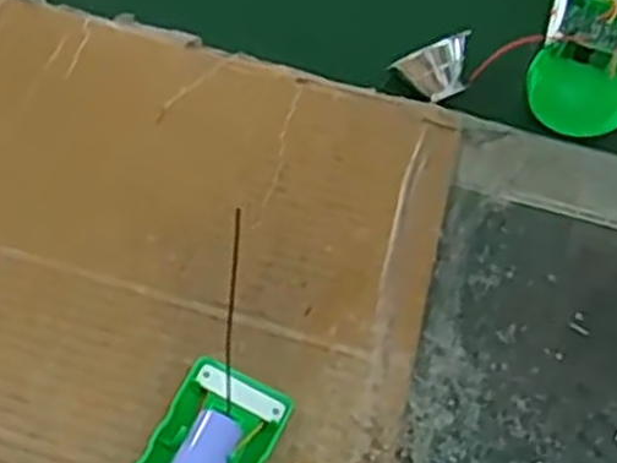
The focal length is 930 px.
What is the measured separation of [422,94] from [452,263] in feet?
0.282

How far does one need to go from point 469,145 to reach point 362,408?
13.8cm

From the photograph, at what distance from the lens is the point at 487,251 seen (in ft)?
1.363

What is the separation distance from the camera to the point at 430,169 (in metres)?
0.423

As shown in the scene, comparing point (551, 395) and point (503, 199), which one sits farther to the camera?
point (503, 199)

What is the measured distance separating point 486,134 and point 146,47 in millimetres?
163

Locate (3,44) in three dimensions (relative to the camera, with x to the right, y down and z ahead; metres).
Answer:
(-0.142, -0.087, 0.428)

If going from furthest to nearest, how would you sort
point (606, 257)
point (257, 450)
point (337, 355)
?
1. point (606, 257)
2. point (337, 355)
3. point (257, 450)

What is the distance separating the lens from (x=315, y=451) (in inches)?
14.17

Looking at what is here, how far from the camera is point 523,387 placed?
0.389m

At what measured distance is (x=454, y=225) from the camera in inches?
16.42

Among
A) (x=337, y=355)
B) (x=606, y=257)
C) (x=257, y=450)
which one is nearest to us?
(x=257, y=450)

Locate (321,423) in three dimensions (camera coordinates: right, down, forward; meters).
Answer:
(0.005, 0.076, 0.366)

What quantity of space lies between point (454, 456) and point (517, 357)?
5.2 cm

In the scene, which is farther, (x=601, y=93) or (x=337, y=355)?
(x=601, y=93)

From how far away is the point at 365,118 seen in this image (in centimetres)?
42.9

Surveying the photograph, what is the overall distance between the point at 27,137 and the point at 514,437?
246 millimetres

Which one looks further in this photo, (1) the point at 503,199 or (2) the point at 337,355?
(1) the point at 503,199

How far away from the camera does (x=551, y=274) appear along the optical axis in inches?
16.26

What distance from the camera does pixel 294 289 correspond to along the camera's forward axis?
38.9cm

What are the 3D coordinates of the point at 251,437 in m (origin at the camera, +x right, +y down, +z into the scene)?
(-0.021, 0.077, 0.341)

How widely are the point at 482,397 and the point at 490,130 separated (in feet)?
0.420

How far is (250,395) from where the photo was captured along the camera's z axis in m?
0.351
